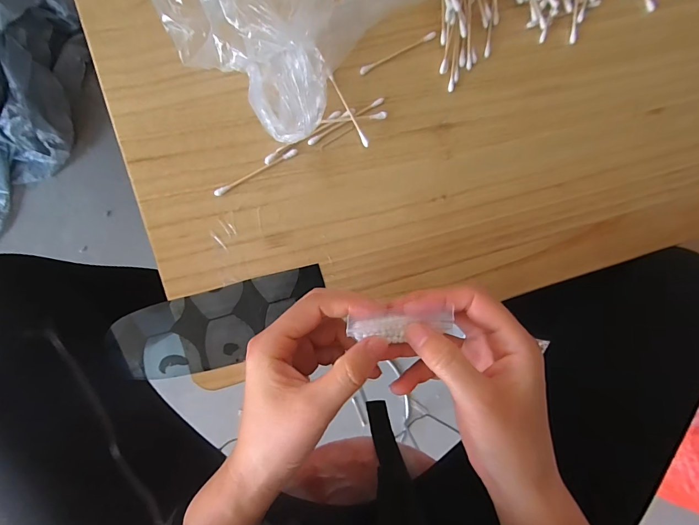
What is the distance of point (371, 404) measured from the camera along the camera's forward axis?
1.463 ft

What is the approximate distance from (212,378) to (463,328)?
20.1 centimetres

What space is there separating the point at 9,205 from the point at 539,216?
979 mm

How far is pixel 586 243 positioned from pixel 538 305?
0.130 meters

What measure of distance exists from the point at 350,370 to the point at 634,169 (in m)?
0.323

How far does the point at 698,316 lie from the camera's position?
1.025 feet

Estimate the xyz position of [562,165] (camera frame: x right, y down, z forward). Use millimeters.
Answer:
(190, -87, 315)

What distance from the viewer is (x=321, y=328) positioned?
25.5 centimetres

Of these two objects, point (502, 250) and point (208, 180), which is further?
point (502, 250)

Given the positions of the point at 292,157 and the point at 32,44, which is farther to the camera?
the point at 32,44

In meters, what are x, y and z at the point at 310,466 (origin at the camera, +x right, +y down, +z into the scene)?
(-0.043, 0.222, 0.384)

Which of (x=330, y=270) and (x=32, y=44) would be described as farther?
(x=32, y=44)

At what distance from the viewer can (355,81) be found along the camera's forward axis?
0.287m

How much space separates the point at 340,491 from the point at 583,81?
469mm

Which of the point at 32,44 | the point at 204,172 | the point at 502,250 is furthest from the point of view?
the point at 32,44

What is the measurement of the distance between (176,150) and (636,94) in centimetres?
40.6

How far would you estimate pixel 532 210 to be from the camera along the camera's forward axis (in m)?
0.310

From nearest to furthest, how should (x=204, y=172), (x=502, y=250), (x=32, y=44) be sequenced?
(x=204, y=172)
(x=502, y=250)
(x=32, y=44)

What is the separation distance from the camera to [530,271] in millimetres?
309

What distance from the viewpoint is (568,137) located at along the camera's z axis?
1.033 feet

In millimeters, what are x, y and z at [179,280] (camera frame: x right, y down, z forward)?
(-134, 14, 277)

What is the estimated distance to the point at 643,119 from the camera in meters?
0.321

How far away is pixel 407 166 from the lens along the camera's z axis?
0.295 metres
